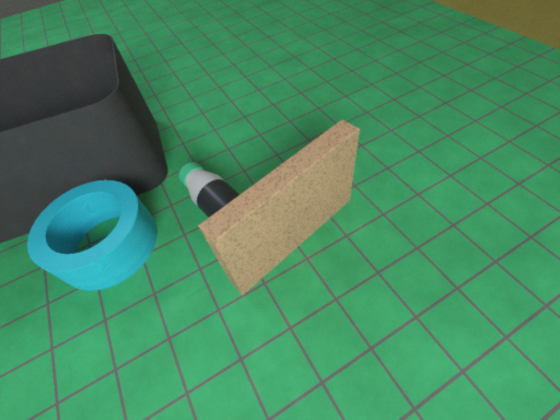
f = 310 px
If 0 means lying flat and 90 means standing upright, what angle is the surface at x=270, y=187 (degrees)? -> 1
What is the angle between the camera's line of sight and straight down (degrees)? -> 36
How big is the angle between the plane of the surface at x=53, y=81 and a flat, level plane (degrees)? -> 90
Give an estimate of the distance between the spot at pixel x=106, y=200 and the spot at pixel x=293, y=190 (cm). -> 22.9
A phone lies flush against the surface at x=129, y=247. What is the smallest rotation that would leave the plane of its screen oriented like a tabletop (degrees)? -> 90
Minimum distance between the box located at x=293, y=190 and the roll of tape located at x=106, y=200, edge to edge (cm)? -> 10.0
